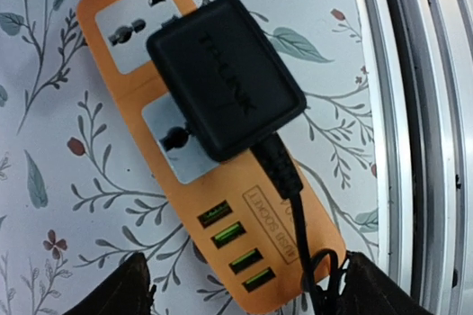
If objects were handed over in order from the top of the image to the bottom, which of the orange power strip at pixel (230, 210) or the black boxy plug at pixel (235, 91) would be handed over last? the orange power strip
Would the black boxy plug at pixel (235, 91) need a longer hook than the orange power strip at pixel (230, 210) to pull it in to the camera? no
Suppose a lens blur is added that grows stronger with distance from the camera. Which of the orange power strip at pixel (230, 210) or the black boxy plug at pixel (235, 91) would be more blurred? the orange power strip
